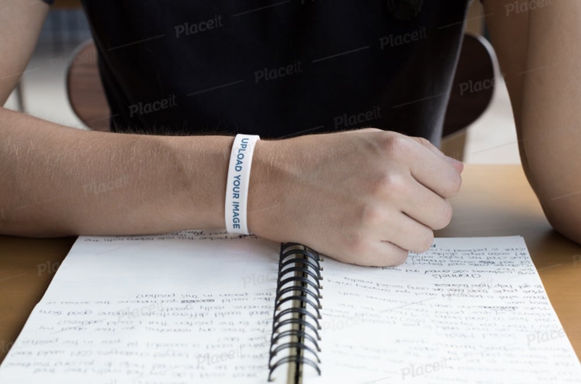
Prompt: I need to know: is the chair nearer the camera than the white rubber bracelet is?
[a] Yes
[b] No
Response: [b]

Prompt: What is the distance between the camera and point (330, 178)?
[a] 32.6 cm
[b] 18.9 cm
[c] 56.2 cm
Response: [c]

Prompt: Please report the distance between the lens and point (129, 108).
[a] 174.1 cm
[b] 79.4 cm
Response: [b]

